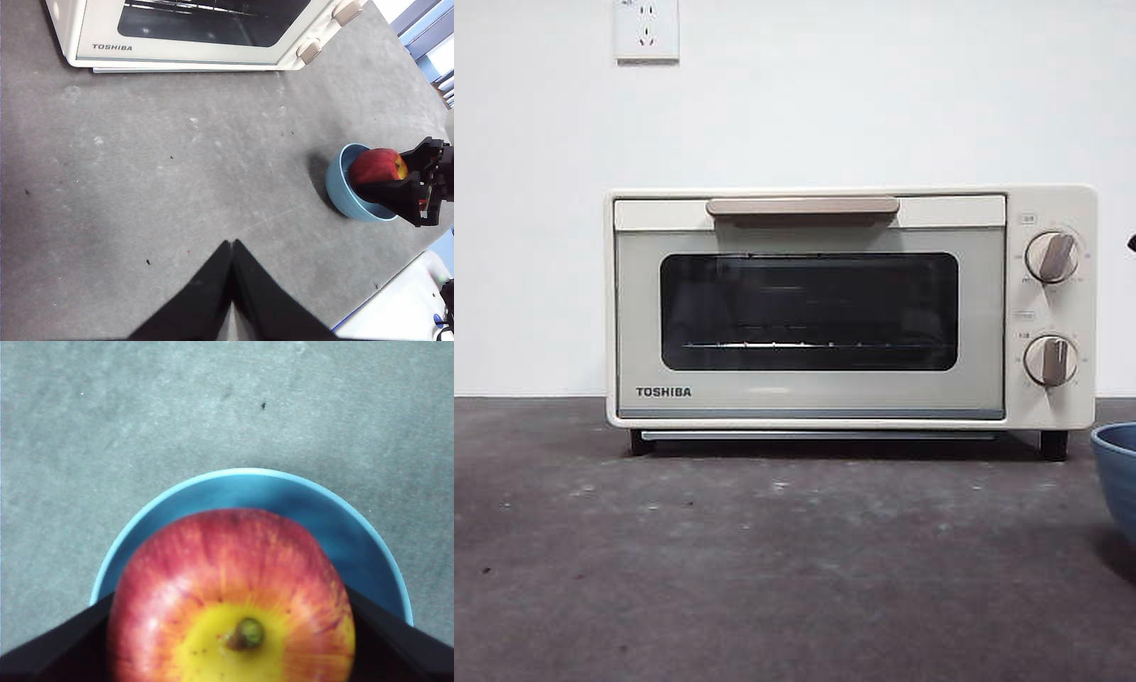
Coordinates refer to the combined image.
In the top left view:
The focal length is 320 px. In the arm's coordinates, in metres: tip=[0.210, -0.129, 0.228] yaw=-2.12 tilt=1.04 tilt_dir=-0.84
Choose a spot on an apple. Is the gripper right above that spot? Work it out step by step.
Apple: pixel (375, 165)
Spot straight below the gripper: (124, 333)
Gap right in the picture ≈ 0.279 m
Gap up in the picture ≈ 0.213 m
Picture right, in the arm's axes = (cos(yaw), sin(yaw)) = (cos(-2.12), sin(-2.12)) = (-0.522, -0.853)
Picture up, in the arm's axes = (-sin(yaw), cos(yaw)) = (0.853, -0.522)
Move = gap right * picture right + gap up * picture up = 0.279 * (-0.522, -0.853) + 0.213 * (0.853, -0.522) = (0.036, -0.349) m
Target = tip + move = (0.210, -0.129) + (0.036, -0.349) = (0.246, -0.478) m
Length of the move = sqrt(0.036^2 + (-0.349)^2) = 0.351 m
Lined up (within 0.02 m)? 0.351 >= 0.02, so no
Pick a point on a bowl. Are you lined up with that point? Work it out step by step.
Bowl: pixel (344, 193)
Spot straight below the gripper: (124, 333)
Gap right in the picture ≈ 0.243 m
Gap up in the picture ≈ 0.177 m
Picture right, in the arm's axes = (cos(yaw), sin(yaw)) = (cos(-2.12), sin(-2.12)) = (-0.522, -0.853)
Picture up, in the arm's axes = (-sin(yaw), cos(yaw)) = (0.853, -0.522)
Move = gap right * picture right + gap up * picture up = 0.243 * (-0.522, -0.853) + 0.177 * (0.853, -0.522) = (0.024, -0.300) m
Target = tip + move = (0.210, -0.129) + (0.024, -0.300) = (0.234, -0.429) m
Length of the move = sqrt(0.024^2 + (-0.300)^2) = 0.301 m
Lined up (within 0.02 m)? 0.301 >= 0.02, so no
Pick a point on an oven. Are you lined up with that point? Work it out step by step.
Oven: pixel (191, 36)
Spot straight below the gripper: (124, 333)
Gap right in the picture ≈ 0.000 m
Gap up in the picture ≈ 0.294 m
Picture right, in the arm's axes = (cos(yaw), sin(yaw)) = (cos(-2.12), sin(-2.12)) = (-0.522, -0.853)
Picture up, in the arm's axes = (-sin(yaw), cos(yaw)) = (0.853, -0.522)
Move = gap right * picture right + gap up * picture up = 0.000 * (-0.522, -0.853) + 0.294 * (0.853, -0.522) = (0.251, -0.153) m
Target = tip + move = (0.210, -0.129) + (0.251, -0.153) = (0.461, -0.282) m
Length of the move = sqrt(0.251^2 + (-0.153)^2) = 0.294 m
Lined up (within 0.02 m)? 0.294 >= 0.02, so no
